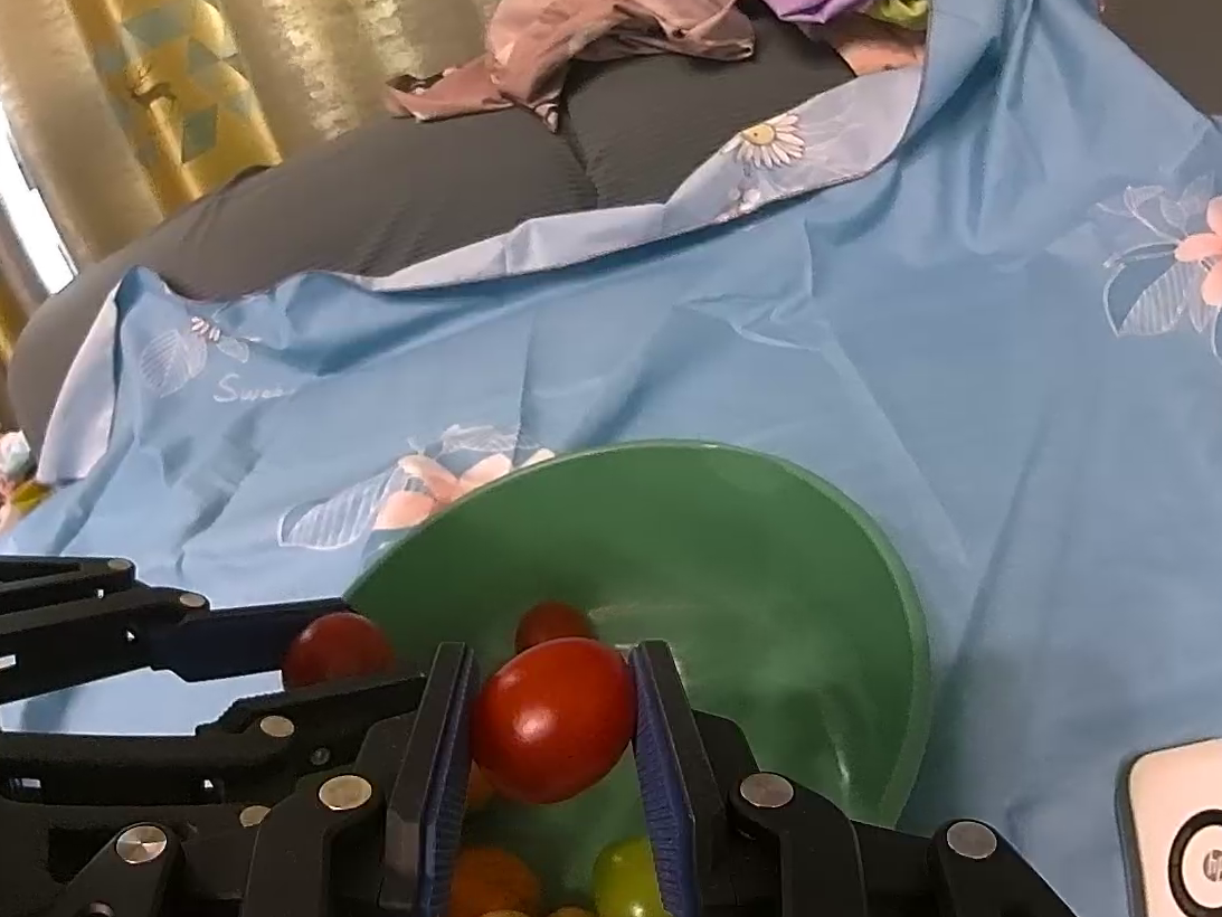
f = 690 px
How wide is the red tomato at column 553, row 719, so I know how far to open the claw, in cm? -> 2.8 cm.
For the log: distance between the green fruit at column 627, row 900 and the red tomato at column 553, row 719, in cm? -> 11.2 cm.
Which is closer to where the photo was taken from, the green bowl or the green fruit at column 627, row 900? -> The green fruit.
